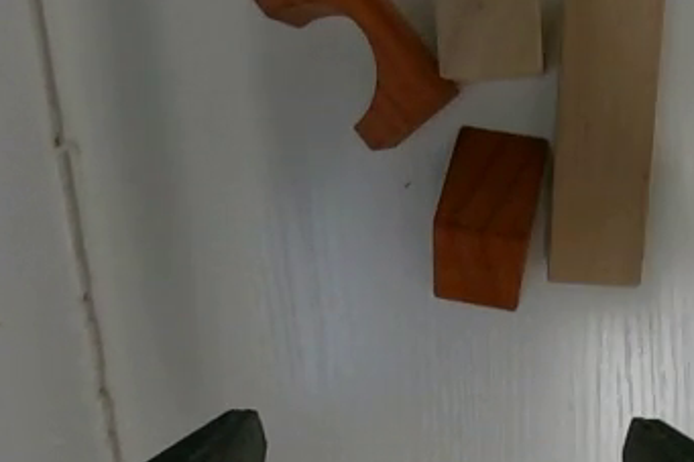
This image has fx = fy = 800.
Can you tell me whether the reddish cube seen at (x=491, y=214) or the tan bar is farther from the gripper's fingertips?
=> the tan bar
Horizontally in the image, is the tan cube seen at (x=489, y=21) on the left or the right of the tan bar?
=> left
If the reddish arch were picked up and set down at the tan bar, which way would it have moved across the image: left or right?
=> right
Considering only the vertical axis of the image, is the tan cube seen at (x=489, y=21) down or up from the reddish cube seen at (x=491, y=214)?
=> up
